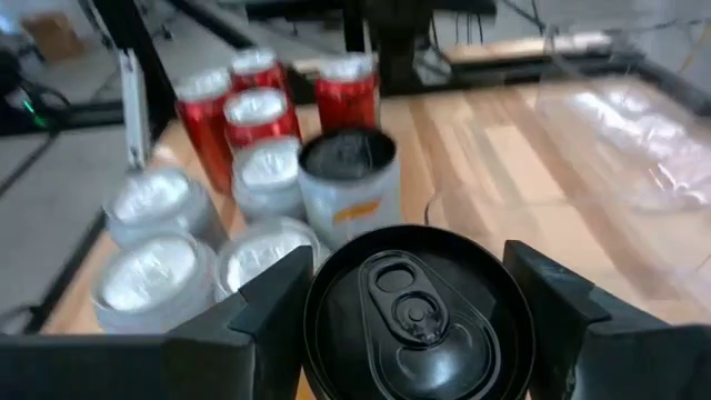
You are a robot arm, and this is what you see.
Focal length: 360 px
The camera sees pixel (441,69) at a depth of 0.567 m.
The camera sees pixel (184,312) at a depth of 0.182 m.
The camera sees pixel (533,261) at a depth of 0.088 m.
The camera sees pixel (330,301) at a depth of 0.089 m.
The camera sees pixel (581,96) at a depth of 0.519 m.
The camera sees pixel (309,101) at a depth of 0.560 m.
Pixel (184,312) and pixel (441,69) sit about 0.516 m from each other.
